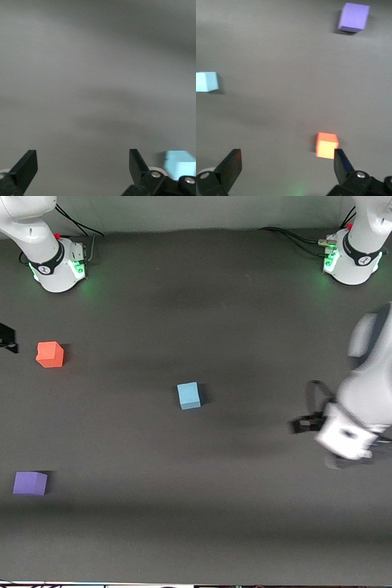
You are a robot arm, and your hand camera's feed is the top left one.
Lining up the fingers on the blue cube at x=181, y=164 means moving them 10.2 inches right and 5.7 inches down.
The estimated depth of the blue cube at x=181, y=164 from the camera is 17.6 inches.
